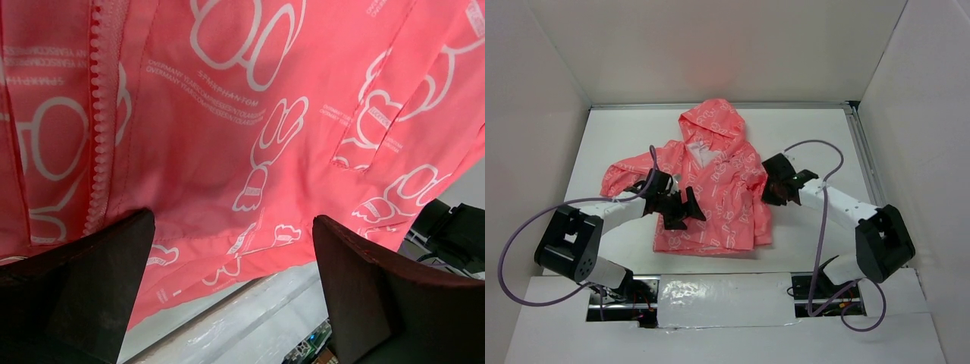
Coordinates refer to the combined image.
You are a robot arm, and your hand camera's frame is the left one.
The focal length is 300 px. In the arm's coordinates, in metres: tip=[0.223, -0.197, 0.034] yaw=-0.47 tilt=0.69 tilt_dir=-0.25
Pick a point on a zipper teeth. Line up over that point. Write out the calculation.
Zipper teeth: pixel (97, 114)
Spot straight below the gripper: (217, 205)
Offset right in the image ~ -0.041 m
Offset up in the image ~ 0.067 m
Image right, in the arm's axes = (cos(yaw), sin(yaw)) = (cos(-0.47), sin(-0.47)) = (0.892, -0.453)
Image up, in the arm's axes = (-sin(yaw), cos(yaw)) = (0.453, 0.892)
Move = offset right * image right + offset up * image up = -0.041 * (0.892, -0.453) + 0.067 * (0.453, 0.892) = (-0.006, 0.078) m
Target = tip + move = (0.223, -0.197) + (-0.006, 0.078) = (0.217, -0.119) m
Distance to move = sqrt((-0.006)**2 + 0.078**2) = 0.078 m
Lined up already (within 0.02 m)? 0.078 >= 0.02, so no
